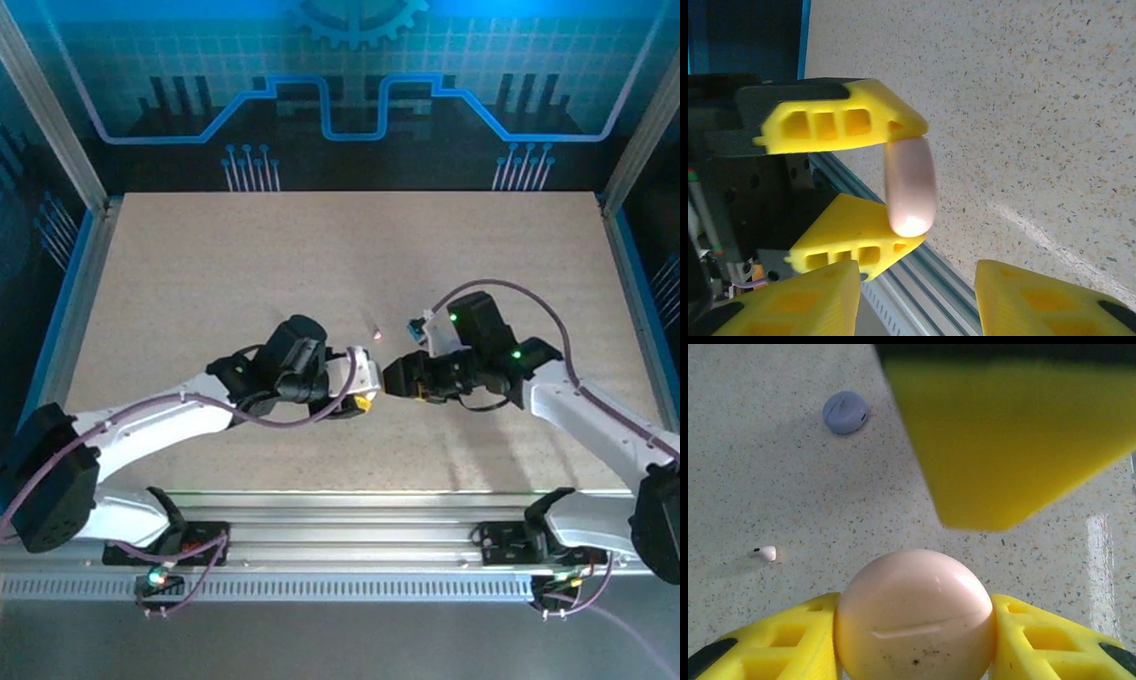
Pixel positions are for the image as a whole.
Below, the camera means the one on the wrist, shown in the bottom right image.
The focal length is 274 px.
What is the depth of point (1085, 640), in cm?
6.1
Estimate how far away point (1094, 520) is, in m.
0.209
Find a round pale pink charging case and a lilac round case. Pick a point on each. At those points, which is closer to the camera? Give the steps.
Round pale pink charging case: at (914, 617), depth ≈ 7.3 cm
Lilac round case: at (845, 411), depth ≈ 28.3 cm
Depths: 7.3 < 28.3
Closer to the camera: round pale pink charging case
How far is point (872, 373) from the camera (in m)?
0.324
